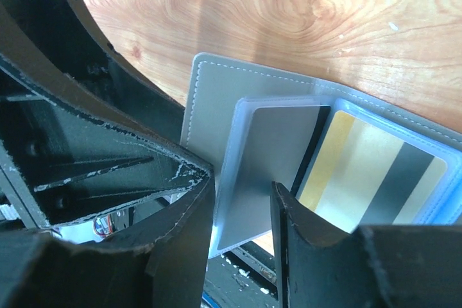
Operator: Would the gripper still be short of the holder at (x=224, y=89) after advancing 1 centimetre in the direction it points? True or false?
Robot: True
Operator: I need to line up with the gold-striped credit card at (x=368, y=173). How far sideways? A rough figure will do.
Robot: About 7 centimetres right.
